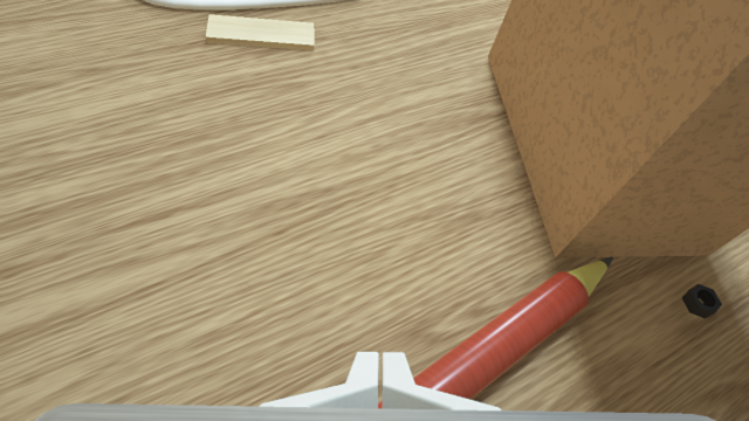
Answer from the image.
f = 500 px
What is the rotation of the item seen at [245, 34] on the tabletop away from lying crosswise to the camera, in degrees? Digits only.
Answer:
5
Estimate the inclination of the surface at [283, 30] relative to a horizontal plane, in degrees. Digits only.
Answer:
0
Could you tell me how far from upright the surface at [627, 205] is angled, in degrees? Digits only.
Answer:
0
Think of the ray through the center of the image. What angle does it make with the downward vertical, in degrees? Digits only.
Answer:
35
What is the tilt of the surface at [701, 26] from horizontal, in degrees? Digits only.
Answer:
90
